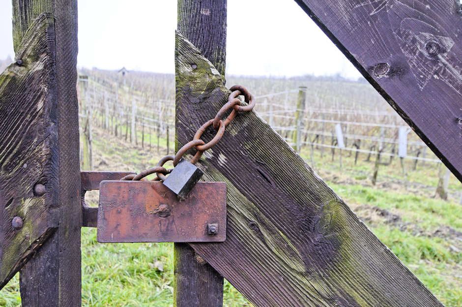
how long is the thing, the rusty metal plate
(Unit: millimeters) No need to be exact. Number only. -> 165
For a 22 mm opening, is the rusty padlock narrow enough? -> No
Work out how far the rusty chain is from the camera's viewpoint. (Unit: millimeters) No need to be exact. Number only. -> 427
